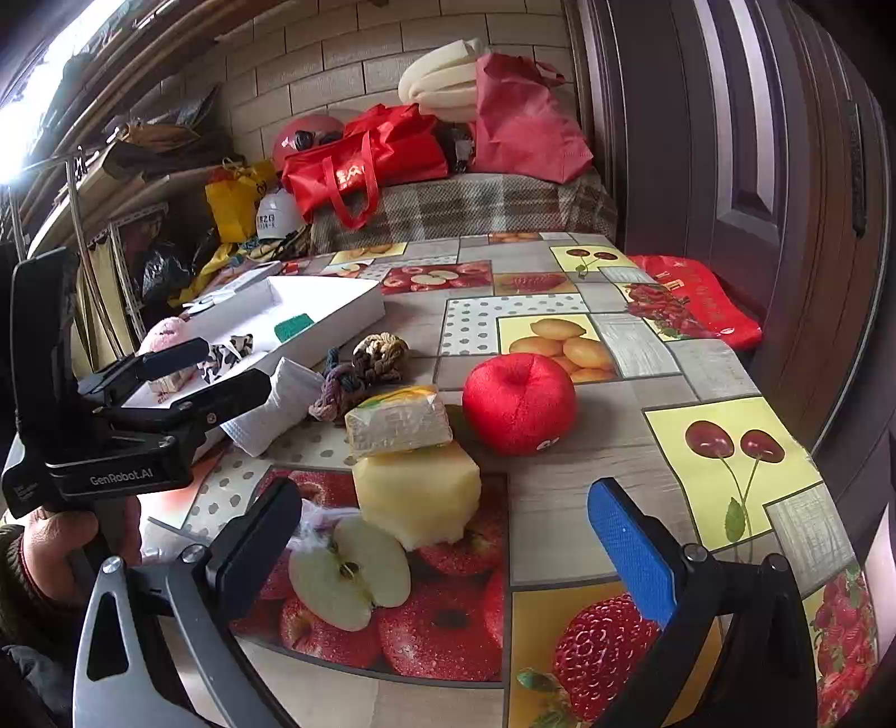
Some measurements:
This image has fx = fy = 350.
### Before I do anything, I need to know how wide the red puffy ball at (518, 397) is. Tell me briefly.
Close to 2.5 inches.

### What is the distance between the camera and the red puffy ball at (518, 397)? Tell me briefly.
I'd say 7.2 inches.

